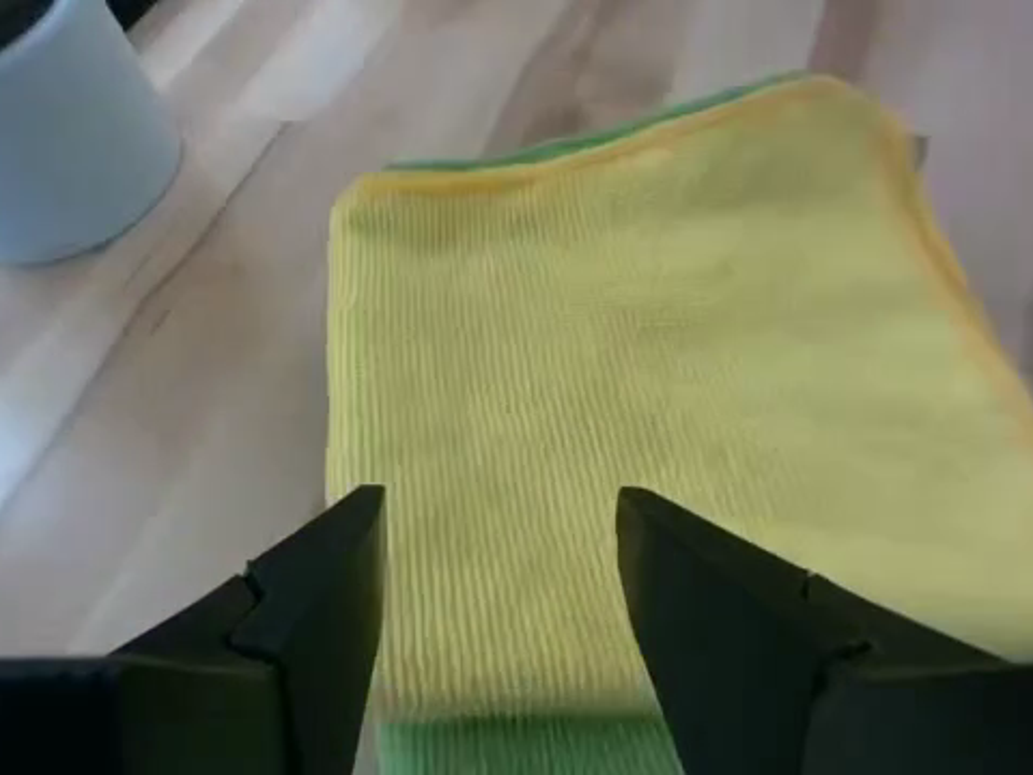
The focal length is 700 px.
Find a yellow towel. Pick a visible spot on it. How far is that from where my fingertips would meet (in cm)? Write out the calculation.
Where the fingertips would meet: pixel (503, 515), depth ≈ 11.0 cm
Yellow towel: pixel (659, 308), depth ≈ 17.5 cm
Forward = object depth − fingertip depth = 17.5 − 11.0 = 6.5 cm
Right of the fingertips ≈ 4.5 cm
Down from the fingertips ≈ -4.0 cm
Distance = √(forward² + right² + down²) = √(6.5² + 4.5² + (-4.0)²) = 8.9 cm
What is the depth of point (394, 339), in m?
0.176
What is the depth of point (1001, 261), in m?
0.202
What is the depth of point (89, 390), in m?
0.236
